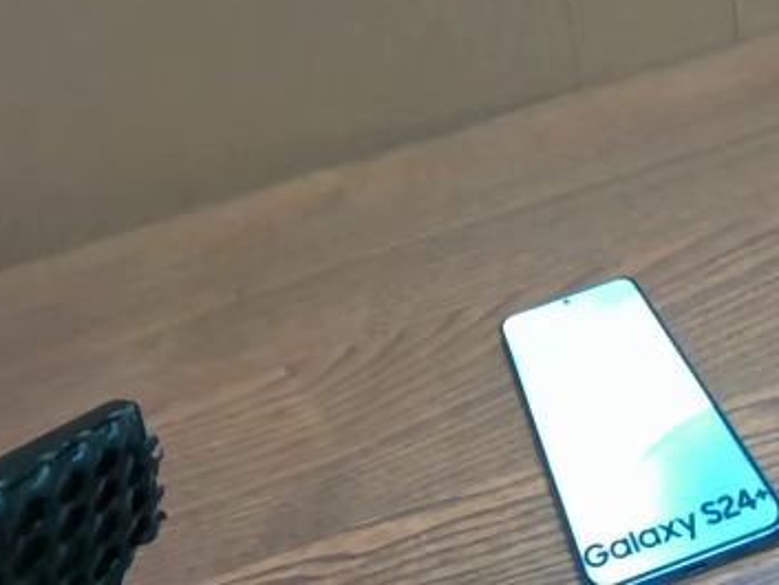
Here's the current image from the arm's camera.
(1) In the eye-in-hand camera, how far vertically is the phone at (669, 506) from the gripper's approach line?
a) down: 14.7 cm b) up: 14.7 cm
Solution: a
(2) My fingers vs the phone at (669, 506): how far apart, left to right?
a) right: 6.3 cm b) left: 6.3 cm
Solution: a
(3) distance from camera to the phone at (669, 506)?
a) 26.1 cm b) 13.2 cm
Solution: a
